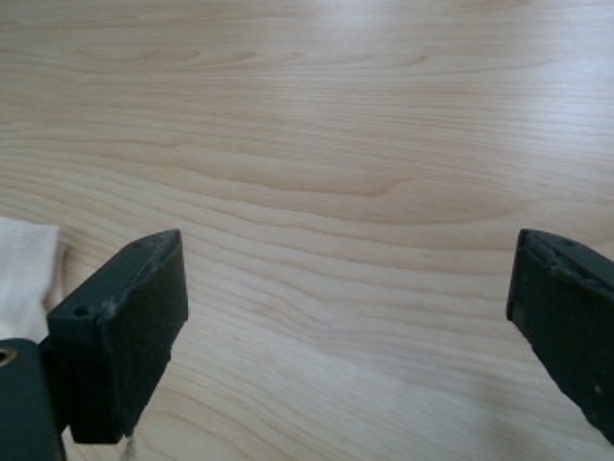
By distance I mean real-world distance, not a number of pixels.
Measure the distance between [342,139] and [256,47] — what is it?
0.129m

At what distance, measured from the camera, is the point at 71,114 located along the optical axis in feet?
0.972

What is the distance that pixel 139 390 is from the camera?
0.074 metres

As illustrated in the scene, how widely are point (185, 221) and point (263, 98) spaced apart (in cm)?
9.5

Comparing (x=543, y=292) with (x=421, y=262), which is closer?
(x=543, y=292)

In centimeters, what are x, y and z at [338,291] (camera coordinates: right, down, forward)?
(1.2, 2.3, 15.7)

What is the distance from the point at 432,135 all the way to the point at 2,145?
0.289 m

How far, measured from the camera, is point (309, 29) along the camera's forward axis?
0.956ft

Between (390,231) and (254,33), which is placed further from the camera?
(254,33)

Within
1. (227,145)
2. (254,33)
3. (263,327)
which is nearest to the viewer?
(263,327)

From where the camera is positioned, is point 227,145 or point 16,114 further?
point 16,114

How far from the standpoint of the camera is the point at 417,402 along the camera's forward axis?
0.414 feet

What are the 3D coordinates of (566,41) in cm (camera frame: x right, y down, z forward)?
(13.8, -10.0, 21.7)

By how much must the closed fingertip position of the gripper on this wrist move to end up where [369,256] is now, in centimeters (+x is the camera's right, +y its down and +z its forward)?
(1.4, 0.4, 5.1)

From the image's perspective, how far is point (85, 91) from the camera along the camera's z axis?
1.032ft

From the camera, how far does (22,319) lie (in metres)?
0.177

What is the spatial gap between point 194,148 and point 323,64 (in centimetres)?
9.6

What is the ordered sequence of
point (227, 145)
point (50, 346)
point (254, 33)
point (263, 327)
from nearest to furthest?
point (50, 346) < point (263, 327) < point (227, 145) < point (254, 33)

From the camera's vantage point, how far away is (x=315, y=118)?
0.226 m

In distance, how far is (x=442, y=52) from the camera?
9.31 inches

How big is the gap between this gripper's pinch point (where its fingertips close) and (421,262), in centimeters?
5.4

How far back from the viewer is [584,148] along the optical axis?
17.0cm

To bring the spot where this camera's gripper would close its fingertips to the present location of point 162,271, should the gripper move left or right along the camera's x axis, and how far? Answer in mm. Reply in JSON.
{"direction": "left", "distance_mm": 40}

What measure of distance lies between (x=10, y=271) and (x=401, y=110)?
199 mm

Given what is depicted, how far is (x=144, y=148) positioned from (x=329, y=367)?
6.94 inches

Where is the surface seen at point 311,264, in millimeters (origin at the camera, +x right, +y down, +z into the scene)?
(2, 13, 167)

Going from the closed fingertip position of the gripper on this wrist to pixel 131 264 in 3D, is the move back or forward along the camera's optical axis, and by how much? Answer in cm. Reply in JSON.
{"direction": "back", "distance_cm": 3.1}
